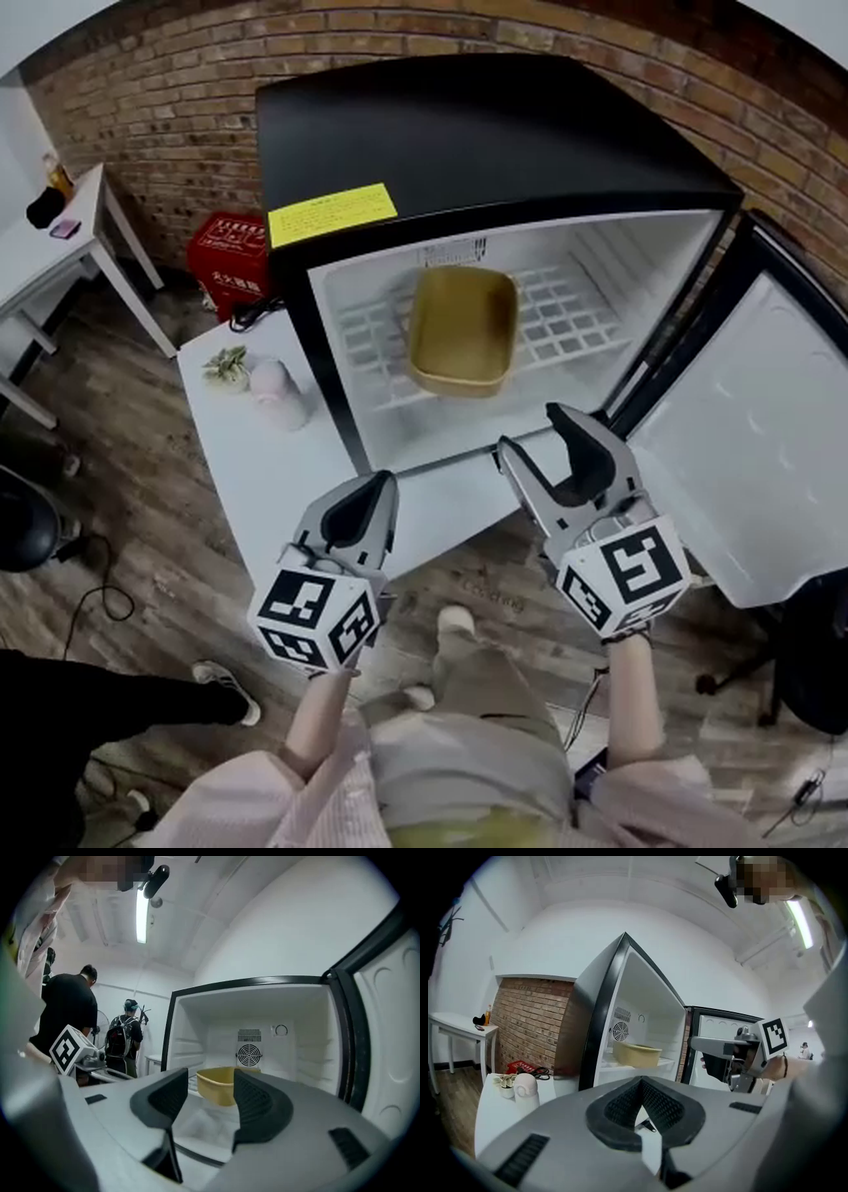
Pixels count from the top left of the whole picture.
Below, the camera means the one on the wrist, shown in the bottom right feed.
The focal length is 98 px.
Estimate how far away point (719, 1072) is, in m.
0.151
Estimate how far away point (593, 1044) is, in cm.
12.9
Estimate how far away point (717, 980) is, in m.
1.004
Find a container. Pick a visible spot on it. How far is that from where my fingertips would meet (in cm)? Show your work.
Where the fingertips would meet: at (645, 1070), depth ≈ 11.0 cm
Container: at (637, 1052), depth ≈ 20.7 cm
Ahead = object depth − fingertip depth = 20.7 − 11.0 = 9.7 cm
Right of the fingertips ≈ -1.1 cm
Down from the fingertips ≈ 0.7 cm
Total distance = √(ahead² + right² + down²) = √(9.7² + (-1.1)² + 0.7²) = 9.8 cm
